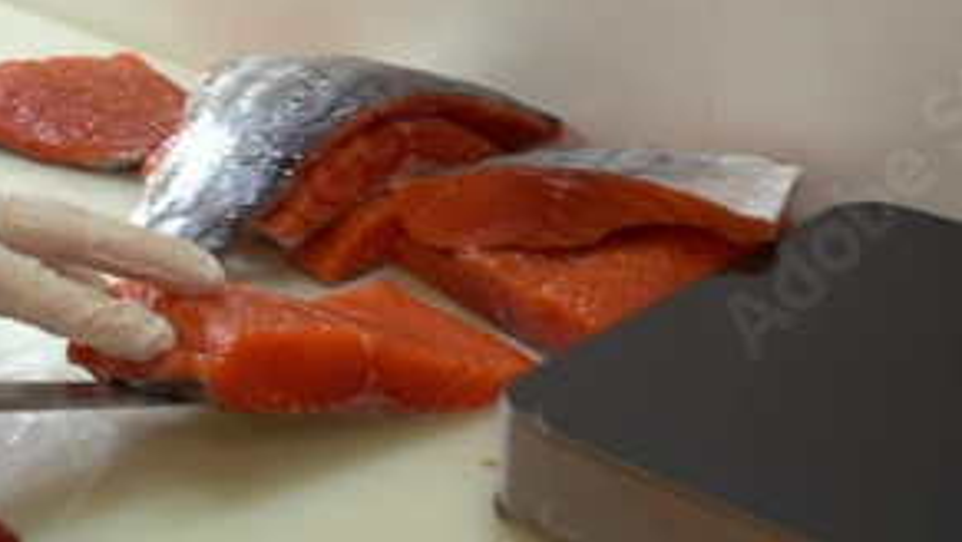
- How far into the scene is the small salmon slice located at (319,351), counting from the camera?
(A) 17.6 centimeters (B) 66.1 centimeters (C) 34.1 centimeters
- B
